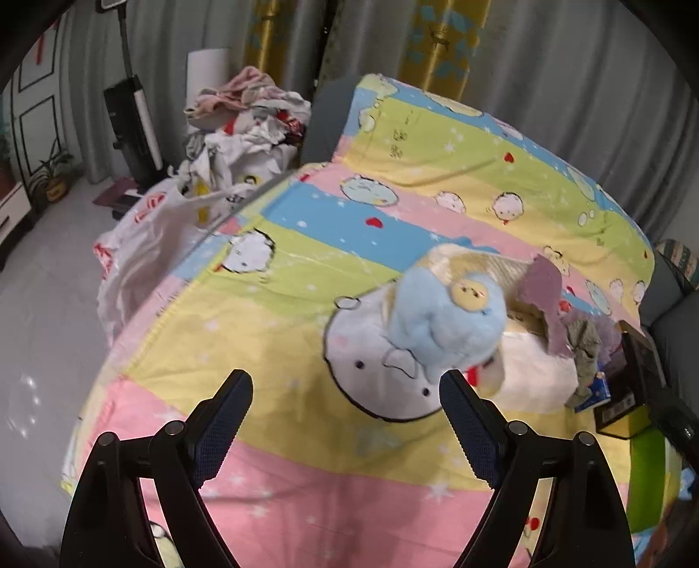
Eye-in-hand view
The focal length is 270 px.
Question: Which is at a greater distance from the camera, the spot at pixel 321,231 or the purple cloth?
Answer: the spot at pixel 321,231

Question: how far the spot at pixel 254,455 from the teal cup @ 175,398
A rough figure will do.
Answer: This photo doesn't show any teal cup.

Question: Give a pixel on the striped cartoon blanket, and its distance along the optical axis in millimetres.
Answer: 271,315, 243 millimeters

